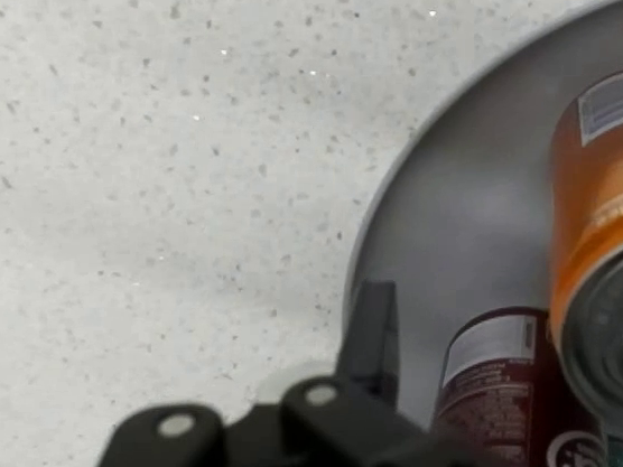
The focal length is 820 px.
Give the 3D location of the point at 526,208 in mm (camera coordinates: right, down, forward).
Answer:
(70, -8, 261)

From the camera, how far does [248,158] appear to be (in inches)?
10.98

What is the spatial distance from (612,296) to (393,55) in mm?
119

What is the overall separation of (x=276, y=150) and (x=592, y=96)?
10.5 cm

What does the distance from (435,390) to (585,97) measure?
12.8cm

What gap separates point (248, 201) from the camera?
28.7cm

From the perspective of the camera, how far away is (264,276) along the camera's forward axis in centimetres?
30.1

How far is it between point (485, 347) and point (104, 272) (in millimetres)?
142

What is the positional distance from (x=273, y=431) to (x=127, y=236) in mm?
198

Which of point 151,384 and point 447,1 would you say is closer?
point 447,1

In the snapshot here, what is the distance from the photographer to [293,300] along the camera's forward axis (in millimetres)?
304

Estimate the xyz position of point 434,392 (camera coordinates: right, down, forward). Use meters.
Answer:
(0.046, 0.059, 0.303)

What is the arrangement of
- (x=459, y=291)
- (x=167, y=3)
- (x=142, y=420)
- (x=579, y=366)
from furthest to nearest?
(x=459, y=291) → (x=167, y=3) → (x=579, y=366) → (x=142, y=420)

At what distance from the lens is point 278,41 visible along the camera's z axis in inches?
10.11

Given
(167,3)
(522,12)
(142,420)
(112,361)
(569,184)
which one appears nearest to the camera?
(142,420)

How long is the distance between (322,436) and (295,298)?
0.198 metres

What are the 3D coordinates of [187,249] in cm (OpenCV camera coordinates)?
(-4.2, 0.5, 30.3)

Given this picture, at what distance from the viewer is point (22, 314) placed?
0.334m

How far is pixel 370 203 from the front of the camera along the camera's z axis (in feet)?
0.908

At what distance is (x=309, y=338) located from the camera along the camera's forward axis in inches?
12.20

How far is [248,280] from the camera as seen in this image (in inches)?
11.95

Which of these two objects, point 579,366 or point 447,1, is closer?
point 579,366

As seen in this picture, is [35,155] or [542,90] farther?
[35,155]
